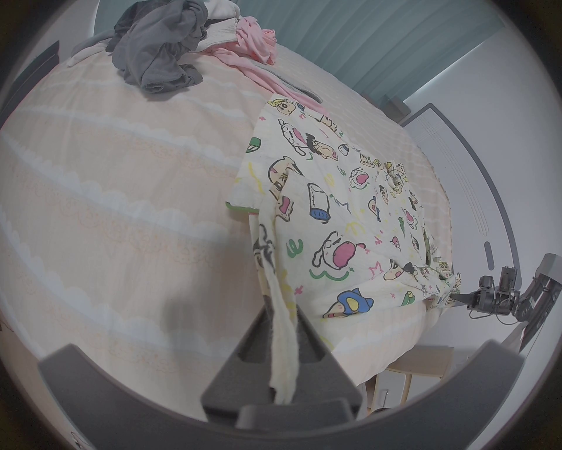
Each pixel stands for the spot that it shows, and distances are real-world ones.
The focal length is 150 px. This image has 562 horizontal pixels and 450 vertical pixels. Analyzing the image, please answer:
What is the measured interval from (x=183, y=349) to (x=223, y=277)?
5.8 centimetres

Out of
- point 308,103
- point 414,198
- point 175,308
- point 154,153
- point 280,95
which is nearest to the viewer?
point 175,308

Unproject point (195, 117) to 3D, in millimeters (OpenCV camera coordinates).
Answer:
(-95, -120, 134)

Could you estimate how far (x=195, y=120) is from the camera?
0.13 metres

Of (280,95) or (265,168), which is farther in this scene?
(280,95)

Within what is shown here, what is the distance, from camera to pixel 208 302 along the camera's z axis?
9.0cm

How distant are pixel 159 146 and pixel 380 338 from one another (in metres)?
0.34

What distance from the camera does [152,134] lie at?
105mm

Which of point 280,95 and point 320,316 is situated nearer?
point 320,316

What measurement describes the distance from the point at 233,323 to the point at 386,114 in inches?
73.92

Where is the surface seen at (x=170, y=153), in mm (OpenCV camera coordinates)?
(-98, -63, 109)

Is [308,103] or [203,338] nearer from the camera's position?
[203,338]

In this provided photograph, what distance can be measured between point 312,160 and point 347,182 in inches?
3.14

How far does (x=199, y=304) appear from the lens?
0.283ft

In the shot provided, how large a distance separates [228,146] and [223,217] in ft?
0.26

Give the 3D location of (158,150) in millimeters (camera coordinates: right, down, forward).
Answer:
(-109, -66, 104)

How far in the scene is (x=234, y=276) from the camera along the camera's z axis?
10.3 cm

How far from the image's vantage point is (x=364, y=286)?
0.447 feet

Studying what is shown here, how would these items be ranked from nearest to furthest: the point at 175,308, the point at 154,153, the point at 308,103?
the point at 175,308
the point at 154,153
the point at 308,103

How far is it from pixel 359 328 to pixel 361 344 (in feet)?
0.08

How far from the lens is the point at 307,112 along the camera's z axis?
23.7 cm

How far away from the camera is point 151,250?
82 millimetres

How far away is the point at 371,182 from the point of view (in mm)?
253
